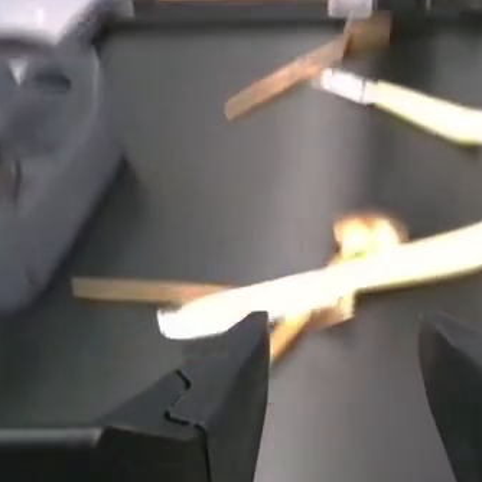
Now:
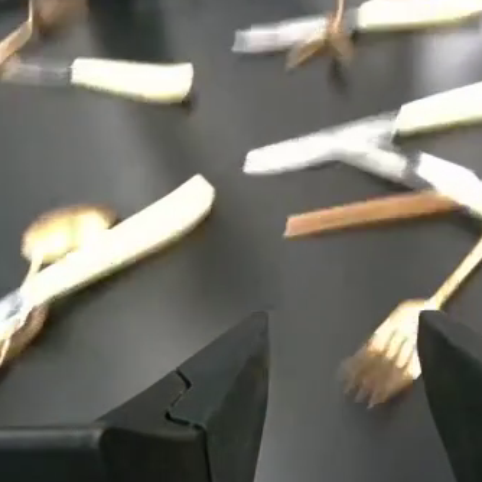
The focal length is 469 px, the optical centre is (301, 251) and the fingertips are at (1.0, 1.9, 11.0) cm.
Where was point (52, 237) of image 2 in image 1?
[355, 234]
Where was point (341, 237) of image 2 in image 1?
out of view
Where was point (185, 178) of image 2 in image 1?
[480, 218]
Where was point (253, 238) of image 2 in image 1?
out of view
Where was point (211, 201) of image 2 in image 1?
out of view
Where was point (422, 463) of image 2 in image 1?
out of view
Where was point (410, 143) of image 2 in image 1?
out of view
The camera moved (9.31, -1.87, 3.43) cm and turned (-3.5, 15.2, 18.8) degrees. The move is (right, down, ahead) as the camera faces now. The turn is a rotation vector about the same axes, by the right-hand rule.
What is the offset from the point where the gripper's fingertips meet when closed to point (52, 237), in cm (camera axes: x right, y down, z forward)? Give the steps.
Same point in image 1: (355, 234)
Lens distortion: small
Without the rotation = (355, 234) rotated by (3.5, -15.2, -18.8) degrees = (219, 209)
Shift in x = 219 − 52 = 167 px
Pixels from centre = 219 − 301 = -82 px
Depth = (focal length × move right − pixels from centre × move ahead) / shift = (469 × 9.31 − (-82) × 3.43) / 167 = (4366.39 − (-281.26)) / 167 = 4647.65 / 167 = 27.8 cm
Right of the camera = (x − centre x) × depth / focal length = (52 − 301) × 27.8 / 469 = -14.8 cm
Down from the camera = (y − centre y) × depth / focal length = (237 − 251) × 27.8 / 469 = -0.8 cm
Offset = (right, down, depth) − fingertips = (-14.8, -0.8, 27.8) − (1.0, 1.9, 11.0) = (-15.8, -2.7, 16.8) cm
Is that point where the fingertips would close? no
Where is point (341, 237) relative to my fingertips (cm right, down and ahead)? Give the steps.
Same point in image 1: out of view, so can't triangulate
Estimated depth ≈ 26.7 cm
Right of the camera = (x − centre x) × depth / focal length = (341 − 301) × 26.7 / 469 = 2.3 cm
Down from the camera = (y − centre y) × depth / focal length = (237 − 251) × 26.7 / 469 = -0.8 cm
Offset = (right, down, depth) − fingertips = (2.3, -0.8, 26.7) − (1.0, 1.9, 11.0) = (1.3, -2.7, 15.7) cm
Is that point where the fingertips would close? no
